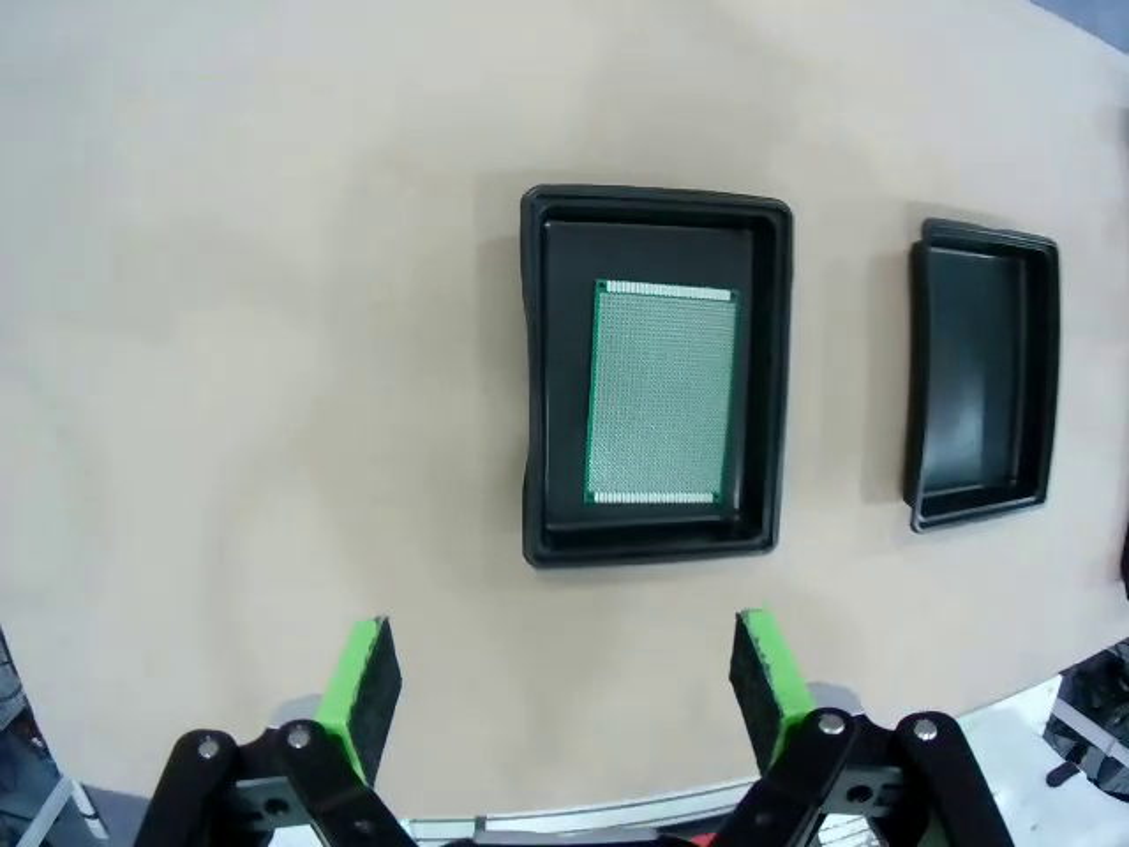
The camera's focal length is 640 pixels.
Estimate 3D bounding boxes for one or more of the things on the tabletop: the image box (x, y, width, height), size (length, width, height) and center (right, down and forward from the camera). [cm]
1. black plastic tray: [520, 185, 272, 381]; [19.0, 13.9, 3.1]; [4.7, -2.4, 32.5] cm
2. black plastic tray: [903, 219, 157, 312]; [19.0, 14.3, 3.0]; [27.7, -3.4, 35.5] cm

